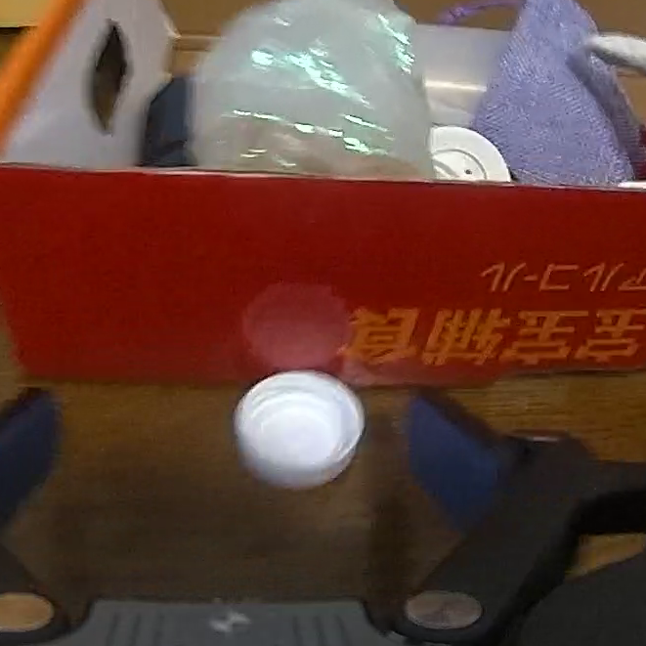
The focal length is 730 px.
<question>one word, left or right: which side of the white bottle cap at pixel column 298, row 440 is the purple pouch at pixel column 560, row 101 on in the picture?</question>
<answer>right</answer>
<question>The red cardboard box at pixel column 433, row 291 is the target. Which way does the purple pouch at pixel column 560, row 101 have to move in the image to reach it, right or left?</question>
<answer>left</answer>
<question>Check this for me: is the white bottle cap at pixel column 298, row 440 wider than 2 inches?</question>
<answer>no</answer>
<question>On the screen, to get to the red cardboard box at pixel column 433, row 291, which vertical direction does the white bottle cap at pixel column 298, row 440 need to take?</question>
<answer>up</answer>
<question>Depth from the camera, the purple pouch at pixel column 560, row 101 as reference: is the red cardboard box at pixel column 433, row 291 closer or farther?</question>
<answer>closer</answer>
